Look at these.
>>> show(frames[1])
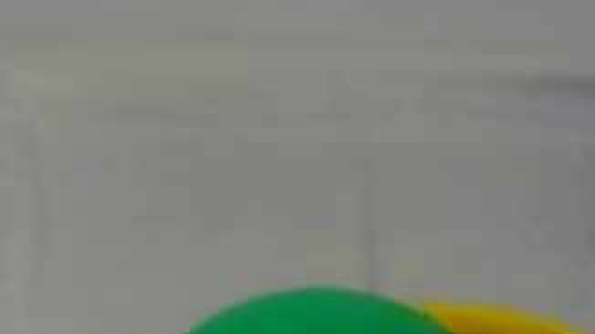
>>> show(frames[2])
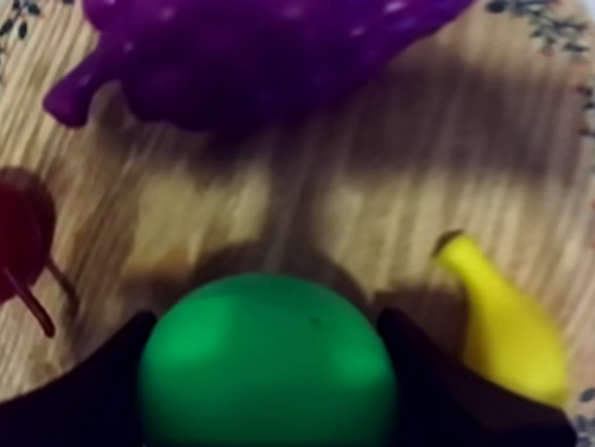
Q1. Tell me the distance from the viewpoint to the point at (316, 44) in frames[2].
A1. It's 10.0 cm away.

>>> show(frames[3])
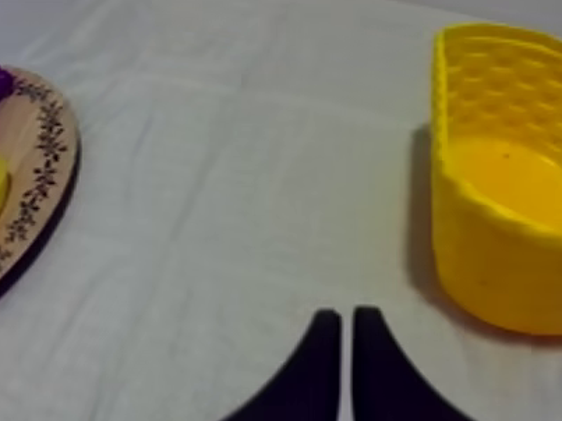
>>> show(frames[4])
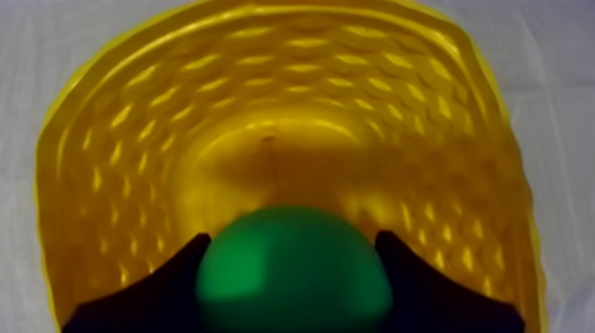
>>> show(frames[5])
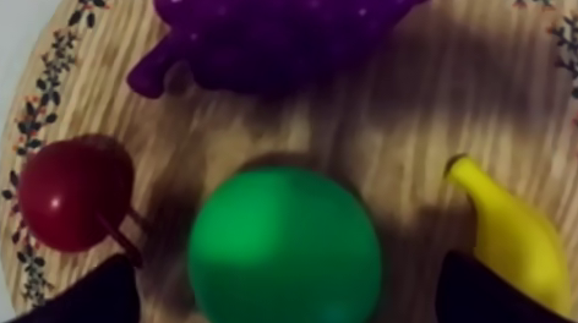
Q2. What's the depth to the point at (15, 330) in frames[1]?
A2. Estimated at 33.9 cm.

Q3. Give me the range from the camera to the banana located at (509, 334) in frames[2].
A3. I'd estimate 11.2 cm.

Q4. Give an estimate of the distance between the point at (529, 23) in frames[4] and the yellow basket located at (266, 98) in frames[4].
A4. Roughly 25.0 cm.

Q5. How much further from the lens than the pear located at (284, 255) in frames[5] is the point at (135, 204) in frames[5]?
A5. Something like 6.7 cm.

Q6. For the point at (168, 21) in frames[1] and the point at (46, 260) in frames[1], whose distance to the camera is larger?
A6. My answer is the point at (168, 21) in frames[1].

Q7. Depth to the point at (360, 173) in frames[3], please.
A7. About 39.2 cm.

